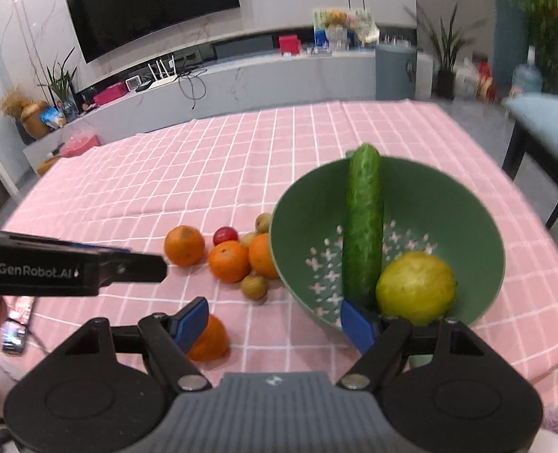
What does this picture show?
A black gripper is over a table with a striped cloth, where a tilted green bowl holds a cucumber and a yellow round item, with orange fruits and other small produce beside it.
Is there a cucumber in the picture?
Yes, a cucumber is standing up in the bowl.
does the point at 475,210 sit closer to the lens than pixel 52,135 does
yep
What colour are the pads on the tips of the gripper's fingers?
The pads on the fingertips are blue.
